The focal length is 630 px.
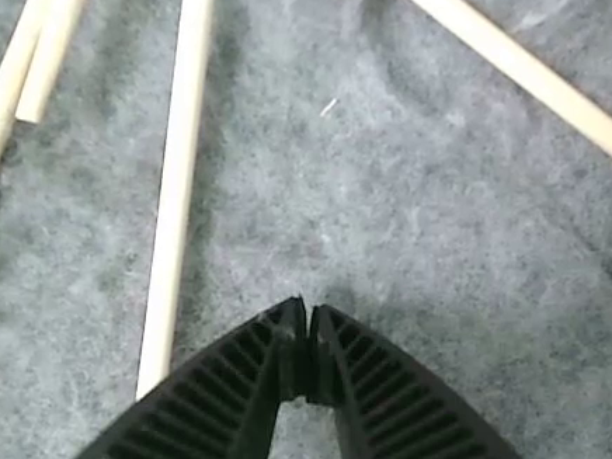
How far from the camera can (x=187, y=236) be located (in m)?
0.131

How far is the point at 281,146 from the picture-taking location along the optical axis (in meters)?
0.127

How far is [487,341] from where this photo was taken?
12.9 cm

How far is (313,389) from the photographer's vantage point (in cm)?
11.7

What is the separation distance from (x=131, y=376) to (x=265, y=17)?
7.8 cm

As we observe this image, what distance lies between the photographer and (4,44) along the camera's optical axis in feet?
0.423

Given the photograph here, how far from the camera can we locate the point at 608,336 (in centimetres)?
12.7

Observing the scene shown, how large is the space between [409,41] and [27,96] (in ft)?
0.240

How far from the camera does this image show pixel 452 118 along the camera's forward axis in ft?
0.408

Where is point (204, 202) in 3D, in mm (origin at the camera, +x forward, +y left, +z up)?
(130, 20, 5)

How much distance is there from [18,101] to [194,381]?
6.7 cm

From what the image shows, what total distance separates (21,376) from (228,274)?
0.047m

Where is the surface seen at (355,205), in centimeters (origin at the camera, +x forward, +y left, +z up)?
(12.8, -1.0, 0.5)

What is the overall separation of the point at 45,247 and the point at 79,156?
0.020m

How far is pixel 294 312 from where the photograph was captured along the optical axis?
0.403ft

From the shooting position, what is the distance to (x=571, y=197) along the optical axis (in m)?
0.125

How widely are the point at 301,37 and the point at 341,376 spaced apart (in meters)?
0.066

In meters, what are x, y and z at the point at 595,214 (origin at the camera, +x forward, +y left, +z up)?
(0.125, -0.059, 0.003)
